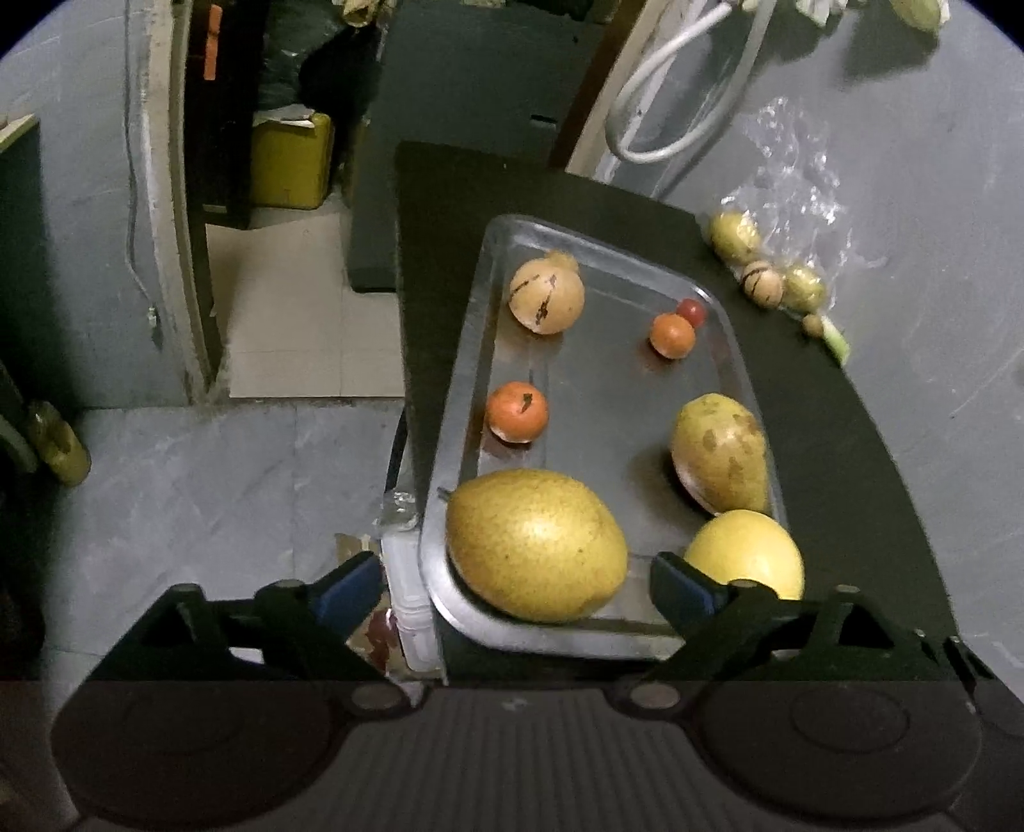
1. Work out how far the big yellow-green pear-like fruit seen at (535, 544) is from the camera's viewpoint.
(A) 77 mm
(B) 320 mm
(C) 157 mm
(C) 157 mm
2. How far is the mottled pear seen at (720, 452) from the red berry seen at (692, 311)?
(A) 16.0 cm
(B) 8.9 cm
(A) 16.0 cm
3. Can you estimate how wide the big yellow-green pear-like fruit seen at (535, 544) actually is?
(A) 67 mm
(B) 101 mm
(A) 67 mm
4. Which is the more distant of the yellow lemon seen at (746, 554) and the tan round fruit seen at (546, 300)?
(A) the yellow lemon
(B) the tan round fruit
(B) the tan round fruit
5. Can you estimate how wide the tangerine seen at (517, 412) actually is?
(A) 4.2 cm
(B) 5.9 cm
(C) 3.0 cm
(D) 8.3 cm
(C) 3.0 cm
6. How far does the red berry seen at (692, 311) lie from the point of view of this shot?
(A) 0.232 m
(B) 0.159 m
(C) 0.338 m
(C) 0.338 m
